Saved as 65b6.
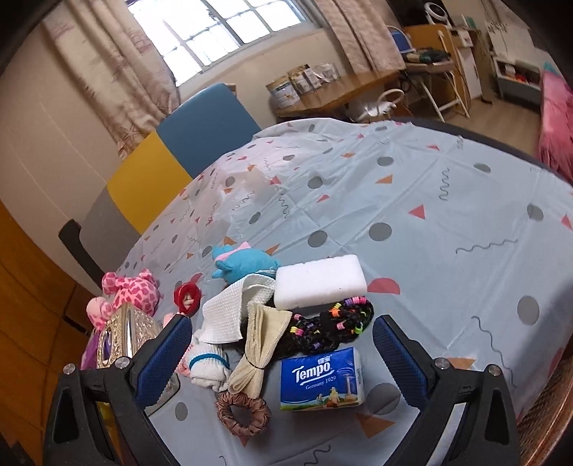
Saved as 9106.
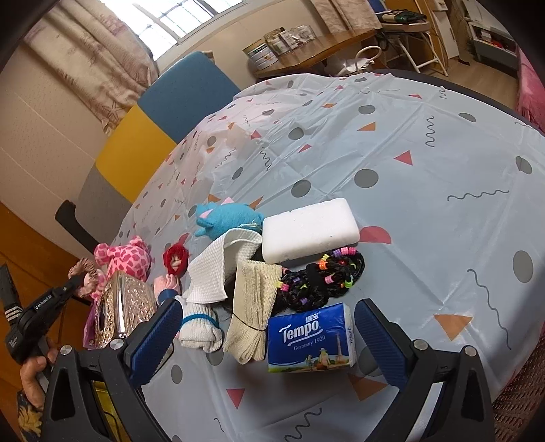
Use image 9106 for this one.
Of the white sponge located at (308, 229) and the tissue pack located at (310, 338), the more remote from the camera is the white sponge.
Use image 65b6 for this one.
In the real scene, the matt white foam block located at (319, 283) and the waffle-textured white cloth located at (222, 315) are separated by 0.126 m, point to point.
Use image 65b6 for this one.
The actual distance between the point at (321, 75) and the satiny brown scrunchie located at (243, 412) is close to 1.506 m.
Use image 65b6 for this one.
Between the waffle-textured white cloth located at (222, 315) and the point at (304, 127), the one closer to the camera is the waffle-textured white cloth located at (222, 315).
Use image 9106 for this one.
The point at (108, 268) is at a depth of 0.402 m.
